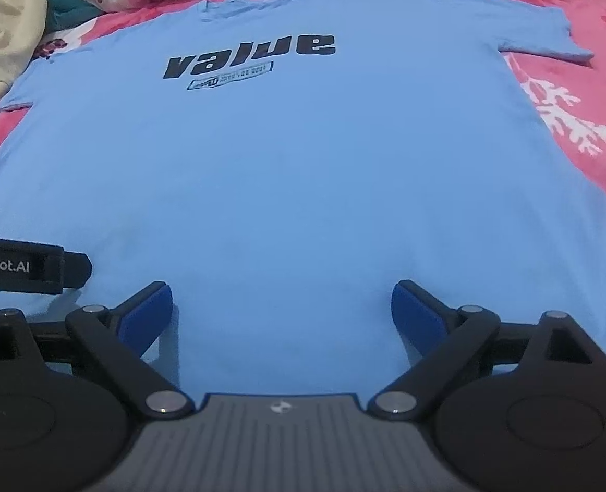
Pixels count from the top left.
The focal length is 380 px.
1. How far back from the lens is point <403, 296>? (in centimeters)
Its depth is about 13.6 cm.
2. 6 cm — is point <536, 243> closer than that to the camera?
no
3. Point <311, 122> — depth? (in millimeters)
Around 237 mm.
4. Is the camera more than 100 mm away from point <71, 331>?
no
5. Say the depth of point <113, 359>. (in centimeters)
6.8 cm, roughly.
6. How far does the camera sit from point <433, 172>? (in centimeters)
It's about 19.2 cm away.
